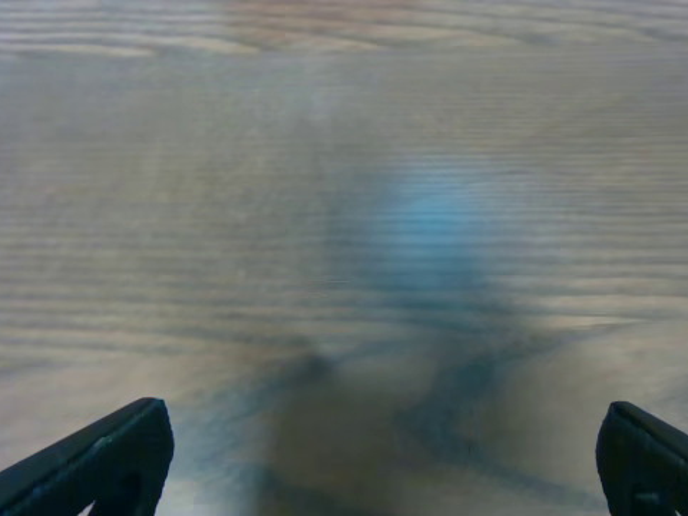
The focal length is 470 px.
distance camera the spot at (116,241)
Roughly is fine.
About 9 in

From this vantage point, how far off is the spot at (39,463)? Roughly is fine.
About 3 in

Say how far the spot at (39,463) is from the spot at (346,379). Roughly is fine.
About 5 in

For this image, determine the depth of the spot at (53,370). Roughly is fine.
About 8 in

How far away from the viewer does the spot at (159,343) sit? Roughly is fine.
About 8 in

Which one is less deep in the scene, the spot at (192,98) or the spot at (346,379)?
The spot at (346,379)

